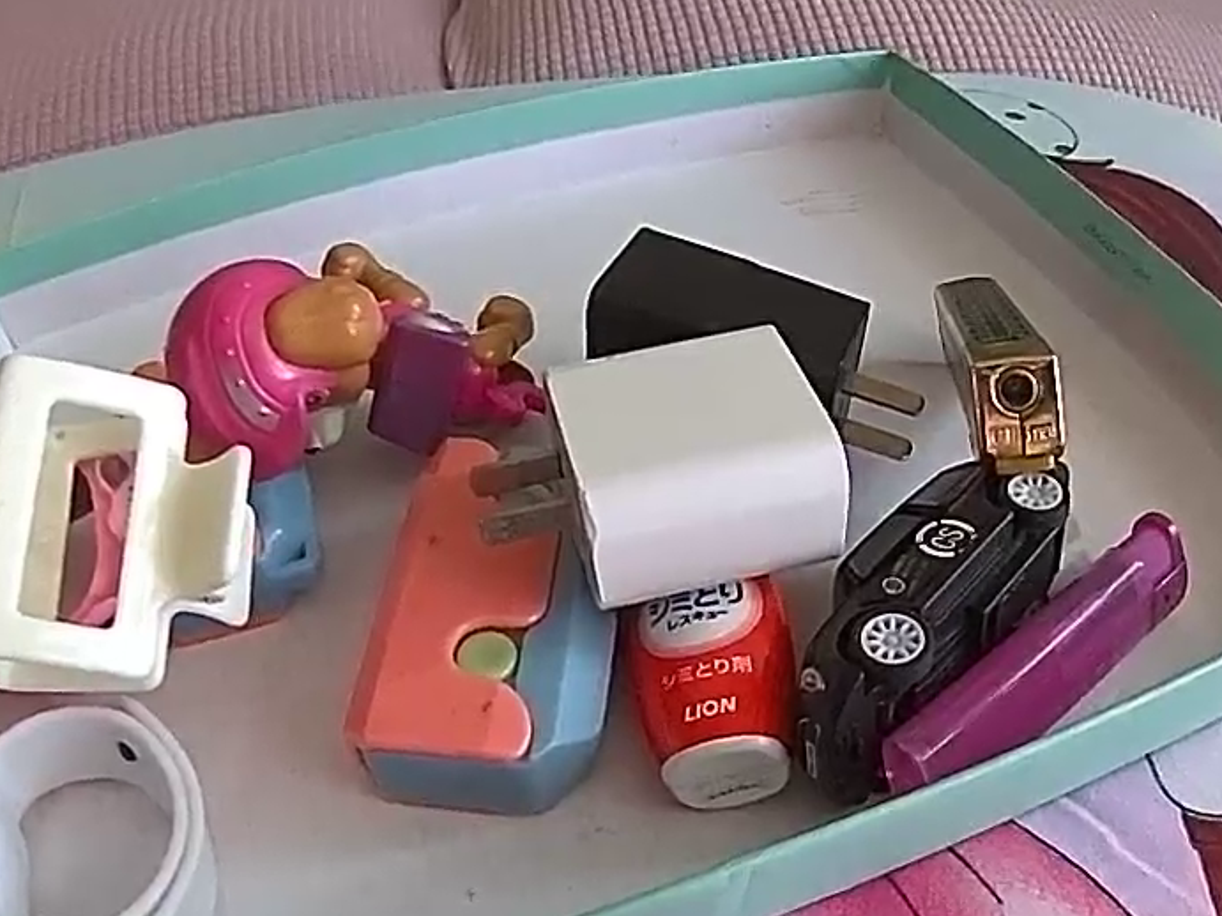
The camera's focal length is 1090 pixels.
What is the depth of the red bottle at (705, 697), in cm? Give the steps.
Actual size ≈ 2.5 cm
Edges: (634, 707), (792, 686)
Apparent size = √((792 − 634)² + (707 − 686)²) = 159 px
Depth = focal length × actual size ÷ apparent size = 1090 × 2.5 ÷ 159 = 17.1 cm
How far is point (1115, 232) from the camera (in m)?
0.240
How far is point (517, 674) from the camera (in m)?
0.175
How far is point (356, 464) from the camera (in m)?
0.236
